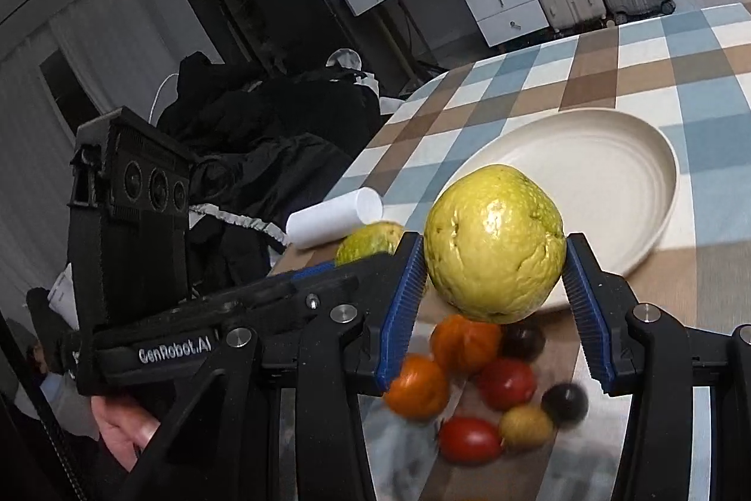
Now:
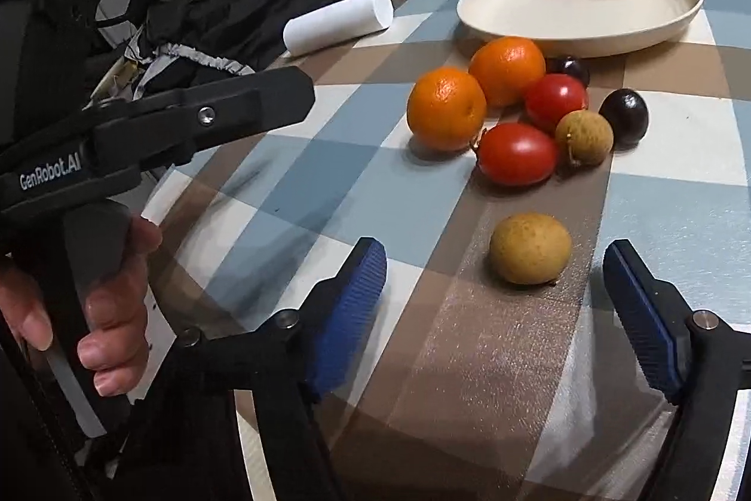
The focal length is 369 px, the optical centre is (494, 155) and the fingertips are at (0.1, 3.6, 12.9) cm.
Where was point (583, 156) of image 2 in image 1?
[522, 447]
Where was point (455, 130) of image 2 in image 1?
[421, 413]
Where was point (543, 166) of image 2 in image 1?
[489, 454]
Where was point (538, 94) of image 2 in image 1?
[488, 381]
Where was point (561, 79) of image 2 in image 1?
[509, 366]
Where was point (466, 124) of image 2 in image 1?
[430, 408]
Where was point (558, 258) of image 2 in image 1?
out of view
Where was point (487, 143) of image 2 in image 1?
[444, 433]
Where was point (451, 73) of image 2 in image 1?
[415, 360]
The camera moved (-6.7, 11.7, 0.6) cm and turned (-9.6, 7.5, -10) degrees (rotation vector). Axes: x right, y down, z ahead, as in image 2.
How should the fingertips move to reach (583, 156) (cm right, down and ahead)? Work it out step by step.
Same point in image 1: (522, 447)
Lens distortion: too large to triangulate
Depth: about 15.5 cm
Right of the camera = (x - centre x) * depth / focal length = (583 - 494) * 15.5 / 369 = 3.7 cm
Down from the camera = (y - centre y) * depth / focal length = (156 - 155) * 15.5 / 369 = 0.0 cm
Offset = (right, down, depth) - fingertips = (3.7, 0.0, 15.5) - (0.1, 3.6, 12.9) = (3.6, -3.6, 2.6) cm
Would the fingertips close on that exact spot? no
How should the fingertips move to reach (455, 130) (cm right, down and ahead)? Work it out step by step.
Same point in image 1: (421, 413)
Lens distortion: too large to triangulate
Depth: about 17.6 cm
Right of the camera = (x - centre x) * depth / focal length = (455 - 494) * 17.6 / 369 = -1.9 cm
Down from the camera = (y - centre y) * depth / focal length = (130 - 155) * 17.6 / 369 = -1.2 cm
Offset = (right, down, depth) - fingertips = (-1.9, -1.2, 17.6) - (0.1, 3.6, 12.9) = (-2.0, -4.8, 4.7) cm
Would the fingertips close on that exact spot? no
